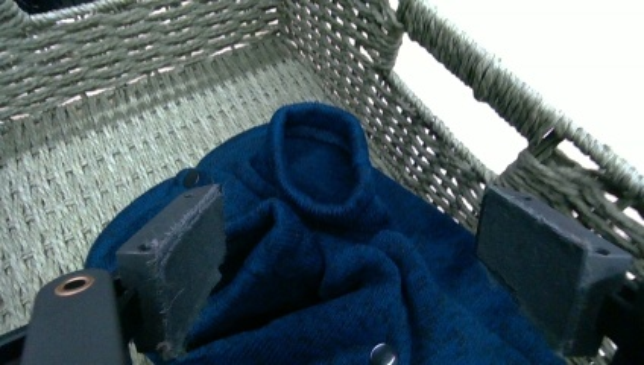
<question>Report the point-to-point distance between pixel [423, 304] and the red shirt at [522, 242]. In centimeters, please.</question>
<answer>I can't answer that: there isn't a red shirt in the photo.</answer>
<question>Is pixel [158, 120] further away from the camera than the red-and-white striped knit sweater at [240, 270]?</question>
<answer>I don't see a red-and-white striped knit sweater.</answer>
<question>Could you check if pixel [146, 298] is closer to the camera than 9 centimetres?</question>
<answer>Yes</answer>
